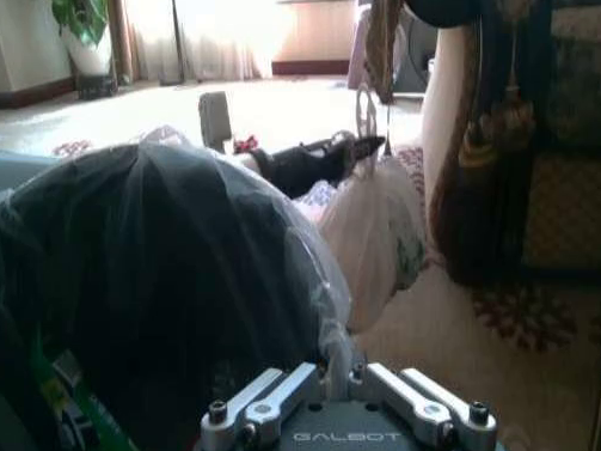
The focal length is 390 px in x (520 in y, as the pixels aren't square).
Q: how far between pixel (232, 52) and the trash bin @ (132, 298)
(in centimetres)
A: 349 centimeters
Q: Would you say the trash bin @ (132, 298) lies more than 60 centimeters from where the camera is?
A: no
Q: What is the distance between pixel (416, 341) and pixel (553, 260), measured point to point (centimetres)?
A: 38 centimeters
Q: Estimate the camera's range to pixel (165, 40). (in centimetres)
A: 360 centimeters
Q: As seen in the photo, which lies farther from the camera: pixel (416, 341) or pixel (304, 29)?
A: pixel (304, 29)
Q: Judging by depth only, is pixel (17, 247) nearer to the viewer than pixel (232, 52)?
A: yes
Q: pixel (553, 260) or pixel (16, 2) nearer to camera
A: pixel (553, 260)
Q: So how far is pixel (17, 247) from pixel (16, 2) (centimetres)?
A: 371 centimeters
